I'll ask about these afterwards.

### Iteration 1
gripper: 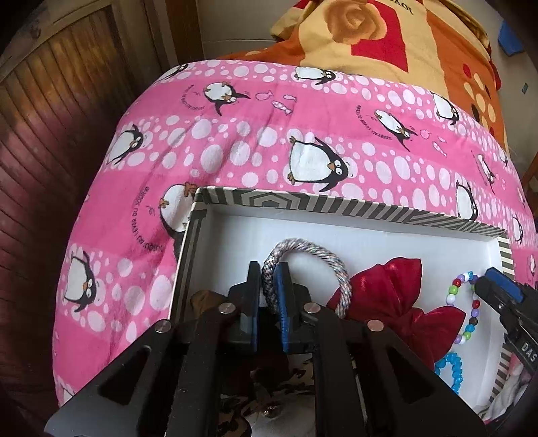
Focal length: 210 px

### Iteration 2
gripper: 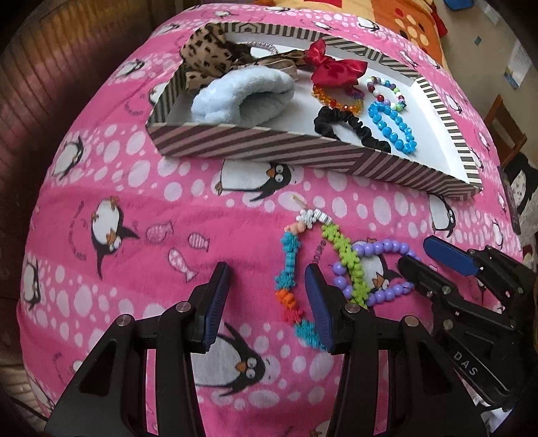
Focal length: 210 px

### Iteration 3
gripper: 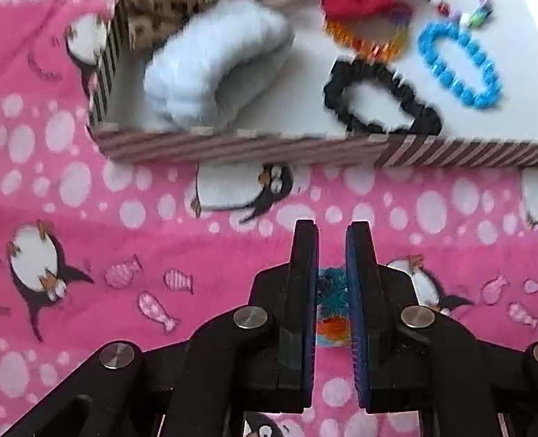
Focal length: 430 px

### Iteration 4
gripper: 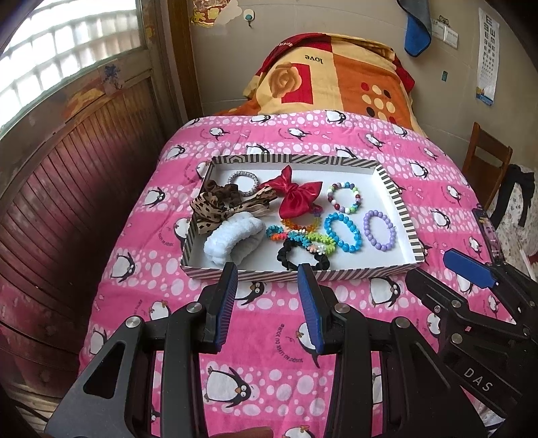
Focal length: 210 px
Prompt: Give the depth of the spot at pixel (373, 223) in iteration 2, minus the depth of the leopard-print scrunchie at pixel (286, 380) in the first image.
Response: 5.6 cm

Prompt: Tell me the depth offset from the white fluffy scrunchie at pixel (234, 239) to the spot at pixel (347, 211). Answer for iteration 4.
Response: 7.4 cm

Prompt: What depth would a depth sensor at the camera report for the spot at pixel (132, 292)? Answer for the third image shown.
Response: 20.2 cm

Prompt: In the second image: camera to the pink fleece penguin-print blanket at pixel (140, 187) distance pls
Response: 13.2 cm

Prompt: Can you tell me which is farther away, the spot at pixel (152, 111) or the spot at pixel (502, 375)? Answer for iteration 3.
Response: the spot at pixel (152, 111)

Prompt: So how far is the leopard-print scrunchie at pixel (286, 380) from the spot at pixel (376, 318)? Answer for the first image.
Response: 6.3 cm

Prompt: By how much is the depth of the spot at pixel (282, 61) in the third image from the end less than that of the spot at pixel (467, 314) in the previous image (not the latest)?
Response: 5.6 cm

